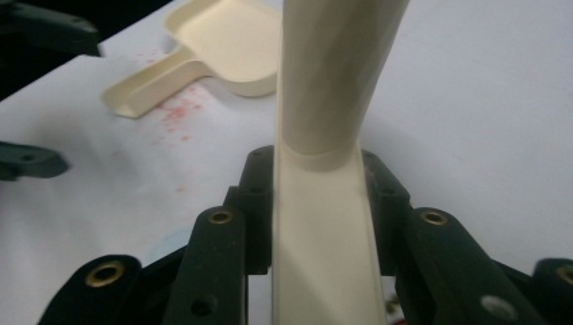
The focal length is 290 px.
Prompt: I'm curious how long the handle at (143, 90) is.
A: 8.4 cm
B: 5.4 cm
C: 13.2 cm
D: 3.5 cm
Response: A

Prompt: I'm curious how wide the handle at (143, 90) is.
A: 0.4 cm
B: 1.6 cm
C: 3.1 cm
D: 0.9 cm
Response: C

